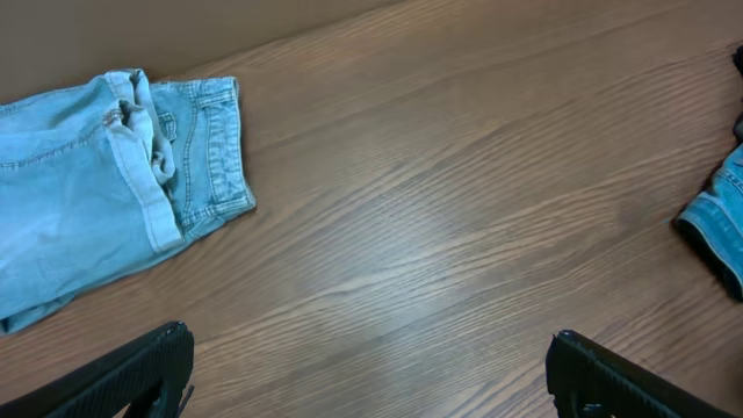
> Current distance from fingertips to the denim at pixel <122, 180>? Tell me briefly.
It measures 0.435 metres.
